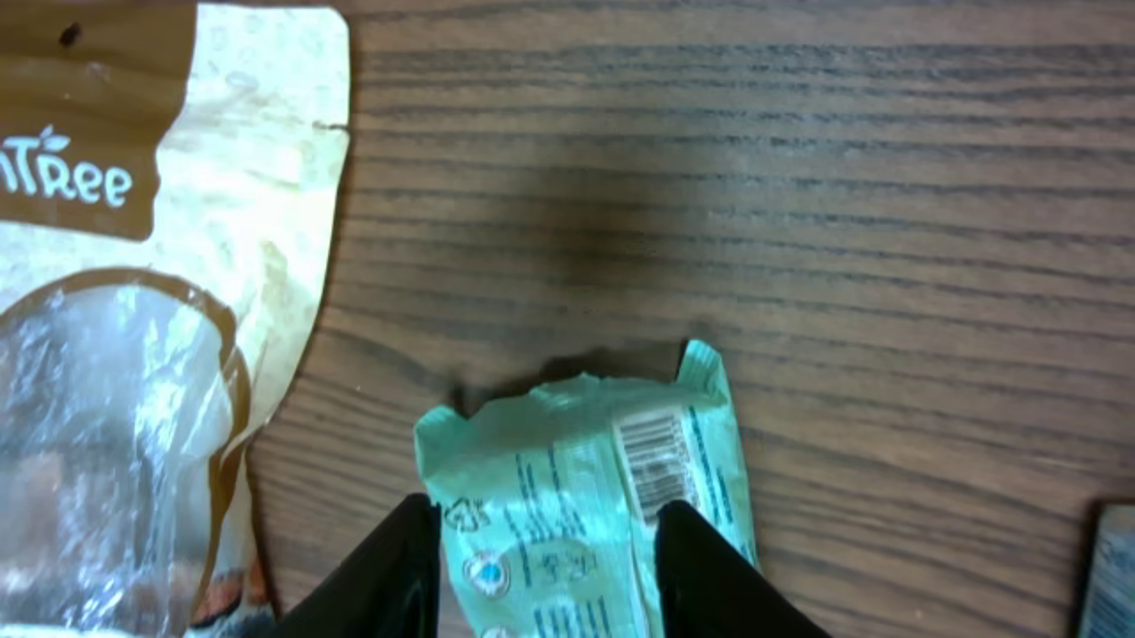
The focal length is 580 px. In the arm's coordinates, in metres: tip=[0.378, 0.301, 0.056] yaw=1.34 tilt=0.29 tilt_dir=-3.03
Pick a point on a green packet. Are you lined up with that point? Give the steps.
Green packet: at (554, 472)
Where the gripper would land: (574, 465)
Offset right in the image ≈ -0.004 m
Offset up in the image ≈ -0.002 m
Image right, in the arm's axes = (cos(yaw), sin(yaw)) = (cos(1.34), sin(1.34)) = (0.229, 0.973)
Image up, in the arm's axes = (-sin(yaw), cos(yaw)) = (-0.973, 0.229)
Move = offset right × image right + offset up × image up = -0.004 × (0.229, 0.973) + (-0.002) × (-0.973, 0.229) = (0.001, -0.004) m
Goal = tip + move = (0.378, 0.301) + (0.001, -0.004) = (0.379, 0.297) m
Distance to move = √(0.001² + (-0.004)²) = 0.004 m
Lined up (within 0.02 m)? 0.004 < 0.02, so yes
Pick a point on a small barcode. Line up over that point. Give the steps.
Small barcode: at (651, 440)
Where the gripper would land: (574, 465)
Offset right in the image ≈ 0.016 m
Offset up in the image ≈ 0.005 m
Image right, in the arm's axes = (cos(yaw), sin(yaw)) = (cos(1.34), sin(1.34)) = (0.229, 0.973)
Image up, in the arm's axes = (-sin(yaw), cos(yaw)) = (-0.973, 0.229)
Move = offset right × image right + offset up × image up = 0.016 × (0.229, 0.973) + 0.005 × (-0.973, 0.229) = (-0.001, 0.017) m
Goal = tip + move = (0.378, 0.301) + (-0.001, 0.017) = (0.377, 0.318) m
Distance to move = √((-0.001)² + 0.017²) = 0.017 m
Lined up to begin with (within 0.02 m)? 0.017 < 0.02, so yes
